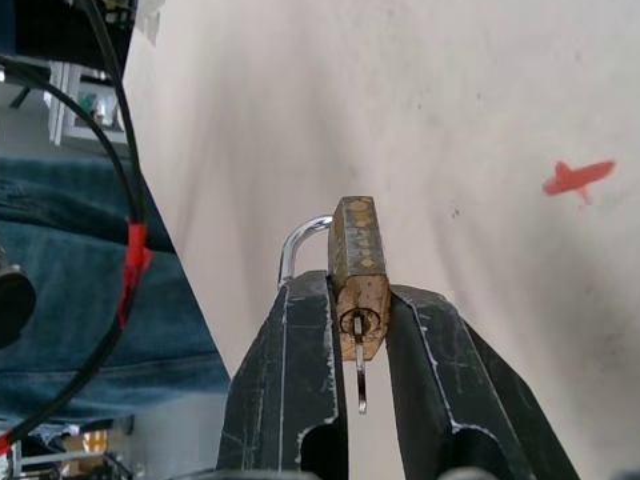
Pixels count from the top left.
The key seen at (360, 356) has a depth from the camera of 10.9cm.
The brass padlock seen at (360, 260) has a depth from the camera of 9.3cm.
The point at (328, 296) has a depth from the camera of 8.7cm.
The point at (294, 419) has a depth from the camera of 5.9cm.
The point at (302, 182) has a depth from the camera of 23.2cm.
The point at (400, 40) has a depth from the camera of 17.7cm.
